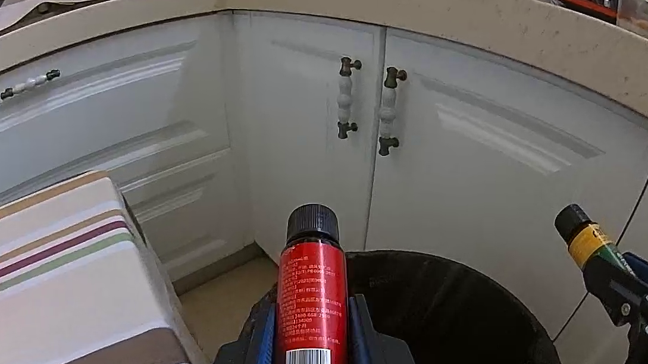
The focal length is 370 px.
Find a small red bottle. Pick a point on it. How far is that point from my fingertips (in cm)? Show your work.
Where the fingertips would meet: at (311, 316), depth ≈ 13.1 cm
Small red bottle: at (311, 351), depth ≈ 9.8 cm
Ahead = object depth - fingertip depth = 9.8 - 13.1 = -3.3 cm
Right of the fingertips ≈ 0.0 cm
Down from the fingertips ≈ 0.2 cm
Total distance = √(ahead² + right² + down²) = √((-3.3)² + 0.0² + 0.2²) = 3.3 cm
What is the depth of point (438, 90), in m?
0.38
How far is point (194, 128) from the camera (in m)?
0.74
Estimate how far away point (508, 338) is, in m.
0.30
